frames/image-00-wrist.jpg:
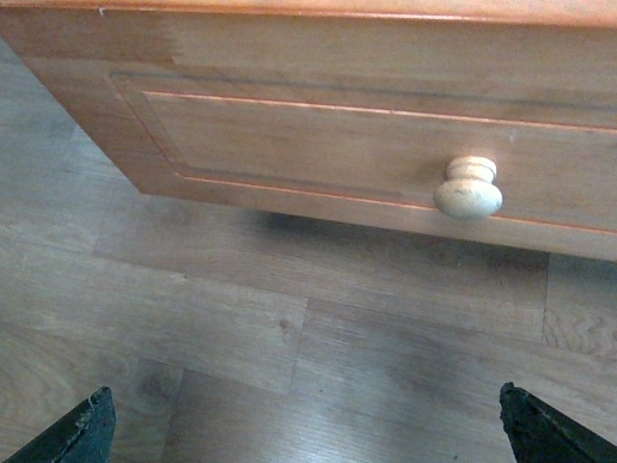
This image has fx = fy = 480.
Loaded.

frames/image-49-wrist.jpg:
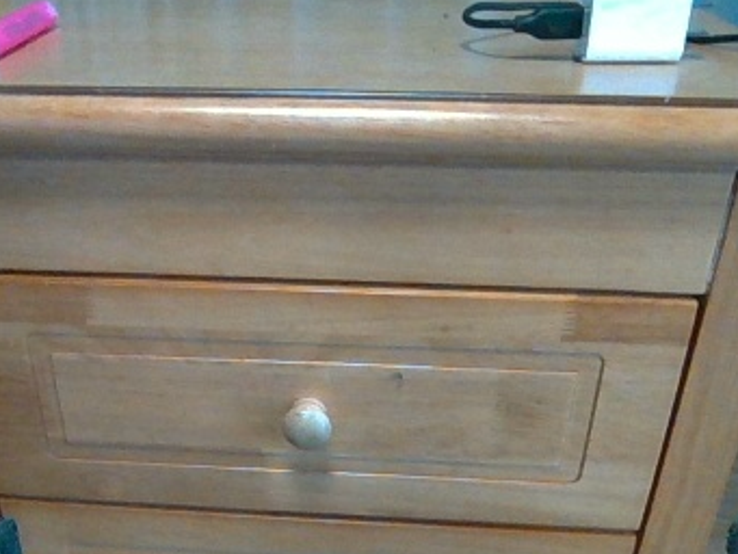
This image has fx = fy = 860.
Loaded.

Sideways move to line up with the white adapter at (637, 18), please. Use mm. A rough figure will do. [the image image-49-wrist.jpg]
right 153 millimeters

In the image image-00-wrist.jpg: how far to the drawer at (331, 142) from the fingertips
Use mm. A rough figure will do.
128 millimeters

